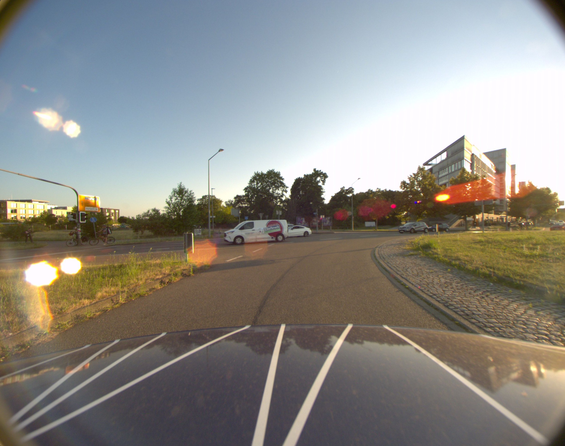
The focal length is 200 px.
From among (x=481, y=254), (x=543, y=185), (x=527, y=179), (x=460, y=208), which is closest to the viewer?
(x=481, y=254)

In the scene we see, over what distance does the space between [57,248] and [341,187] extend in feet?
242

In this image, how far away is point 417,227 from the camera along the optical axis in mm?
26246

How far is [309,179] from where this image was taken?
163 feet

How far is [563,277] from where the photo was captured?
15.0ft

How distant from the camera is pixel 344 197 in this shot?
69.1 meters

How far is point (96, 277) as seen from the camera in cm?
563

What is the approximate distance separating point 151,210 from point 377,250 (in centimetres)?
2812

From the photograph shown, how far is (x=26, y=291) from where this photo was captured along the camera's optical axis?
4.59m

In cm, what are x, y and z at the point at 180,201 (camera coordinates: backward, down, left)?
(-2924, -353, 1524)

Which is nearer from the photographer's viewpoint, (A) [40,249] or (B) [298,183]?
(A) [40,249]

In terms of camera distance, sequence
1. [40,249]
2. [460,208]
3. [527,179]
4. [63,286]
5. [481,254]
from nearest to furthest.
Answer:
[63,286]
[481,254]
[40,249]
[460,208]
[527,179]

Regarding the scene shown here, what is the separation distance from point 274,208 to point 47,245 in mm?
53943

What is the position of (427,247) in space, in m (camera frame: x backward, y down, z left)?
(-9.27, 1.03, -6.71)

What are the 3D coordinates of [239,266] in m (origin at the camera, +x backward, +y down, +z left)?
(-7.87, 1.63, 1.77)

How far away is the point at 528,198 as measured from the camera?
4944 centimetres

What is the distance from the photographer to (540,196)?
48.3 m

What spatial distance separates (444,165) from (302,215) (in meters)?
63.6

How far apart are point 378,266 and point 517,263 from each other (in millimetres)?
3830

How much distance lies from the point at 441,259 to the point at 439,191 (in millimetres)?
39698

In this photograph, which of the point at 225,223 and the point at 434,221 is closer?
the point at 434,221

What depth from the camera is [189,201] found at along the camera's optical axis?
29430 mm

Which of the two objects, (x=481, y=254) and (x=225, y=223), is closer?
(x=481, y=254)
